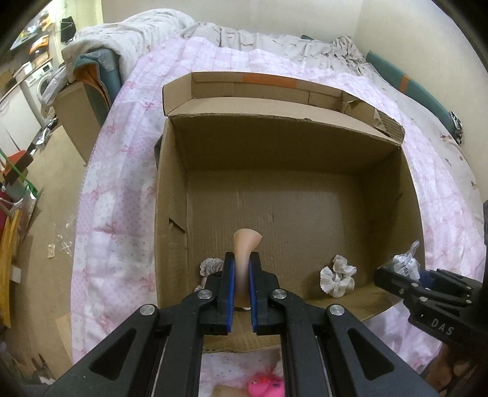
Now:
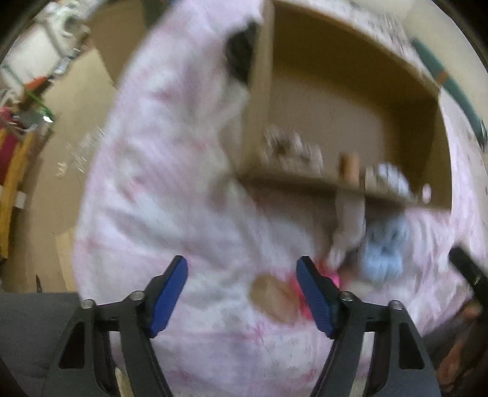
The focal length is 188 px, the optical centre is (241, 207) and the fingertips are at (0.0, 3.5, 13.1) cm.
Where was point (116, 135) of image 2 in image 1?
[82, 260]
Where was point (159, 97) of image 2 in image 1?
[107, 232]
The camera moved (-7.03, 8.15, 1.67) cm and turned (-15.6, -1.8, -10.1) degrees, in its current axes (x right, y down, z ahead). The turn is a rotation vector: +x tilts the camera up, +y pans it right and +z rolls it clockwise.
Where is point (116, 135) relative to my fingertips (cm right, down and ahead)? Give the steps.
Same point in image 1: (82, 260)
Lens distortion: too large to triangulate
Depth by eye ≈ 20.0 cm
Right of the camera ≈ -16.9 cm
Down from the camera ≈ -9.8 cm
Offset = (right, down, depth) − fingertips = (-16.9, -9.8, 20.0) − (0.0, 3.5, 13.1) = (-16.9, -13.3, 6.9) cm
Is that point where the fingertips would close? no
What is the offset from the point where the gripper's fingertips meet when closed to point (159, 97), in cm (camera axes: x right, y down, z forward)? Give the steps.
Same point in image 1: (107, 232)
Lens distortion: too large to triangulate
Depth by eye ≈ 18.9 cm
Right of the camera ≈ -10.3 cm
Down from the camera ≈ -13.7 cm
Offset = (right, down, depth) − fingertips = (-10.3, -13.7, 18.9) − (0.0, 3.5, 13.1) = (-10.3, -17.2, 5.8) cm
Is that point where the fingertips would close? no
